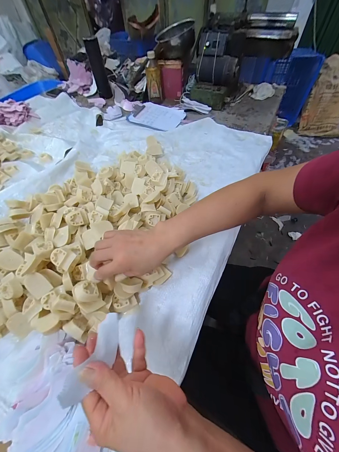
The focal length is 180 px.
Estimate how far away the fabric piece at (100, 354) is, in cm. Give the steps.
Endpoints: (118, 315), (61, 407)
True size ≈ 13.0 cm
Apparent size = √((118 - 61)² + (407 - 315)²) = 108 px
Distance = focal length · true size / apparent size = 180 · 13.0 / 108 = 21.7 cm
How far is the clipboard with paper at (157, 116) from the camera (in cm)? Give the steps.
Endpoints: (131, 113), (179, 124)
True size ≈ 21.4 cm
Apparent size = √((179 - 131)² + (124 - 113)²) = 49 px
Distance = focal length · true size / apparent size = 180 · 21.4 / 49 = 78.6 cm
